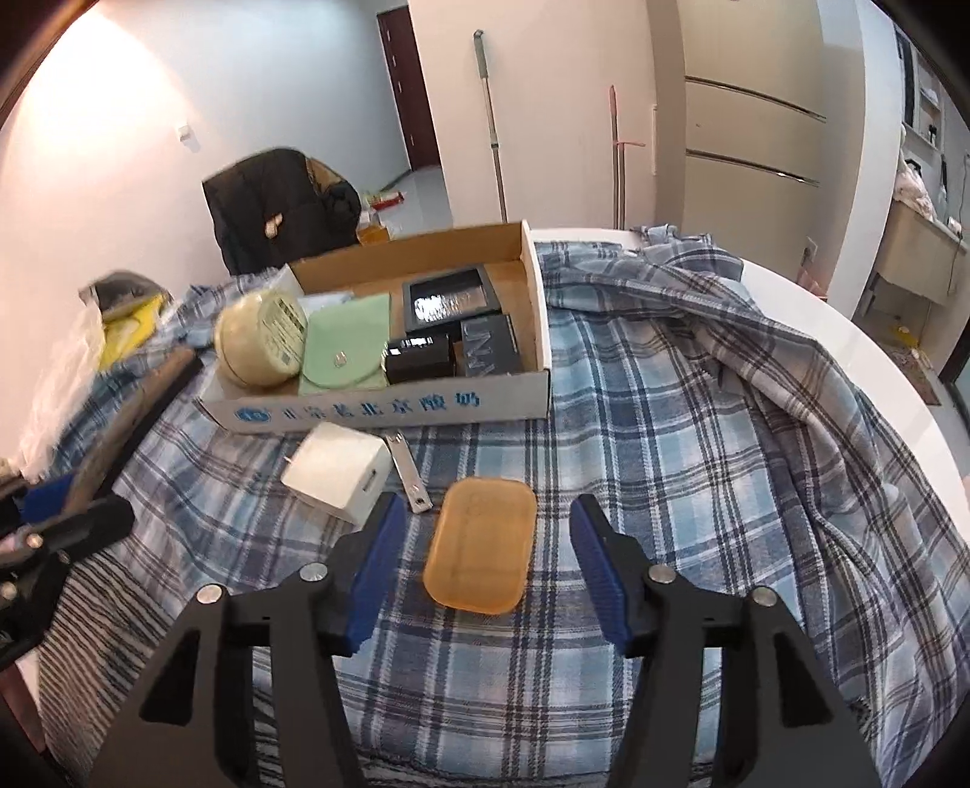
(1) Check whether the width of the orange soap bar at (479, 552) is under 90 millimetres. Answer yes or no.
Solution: yes
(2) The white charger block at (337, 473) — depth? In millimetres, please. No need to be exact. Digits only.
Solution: 178
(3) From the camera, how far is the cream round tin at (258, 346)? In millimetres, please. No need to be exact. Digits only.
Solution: 217
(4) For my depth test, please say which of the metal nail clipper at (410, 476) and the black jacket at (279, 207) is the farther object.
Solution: black jacket
